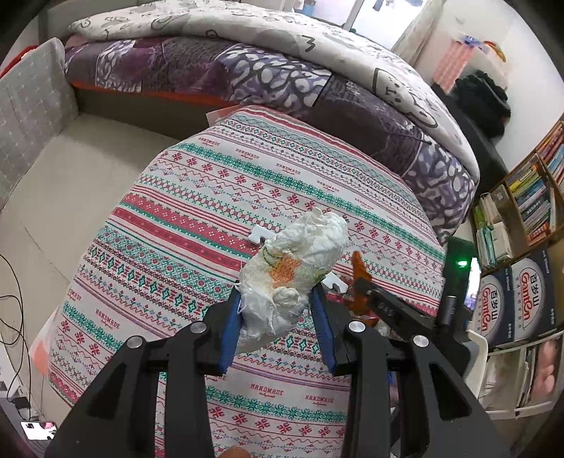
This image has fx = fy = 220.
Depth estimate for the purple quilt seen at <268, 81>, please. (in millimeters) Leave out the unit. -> 406
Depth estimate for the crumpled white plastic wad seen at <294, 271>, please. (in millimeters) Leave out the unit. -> 106
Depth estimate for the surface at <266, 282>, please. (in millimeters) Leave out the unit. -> 106
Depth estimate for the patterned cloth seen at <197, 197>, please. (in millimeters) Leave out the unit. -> 297
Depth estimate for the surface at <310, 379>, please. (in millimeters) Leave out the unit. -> 227
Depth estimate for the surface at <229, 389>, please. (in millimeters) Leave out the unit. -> 201
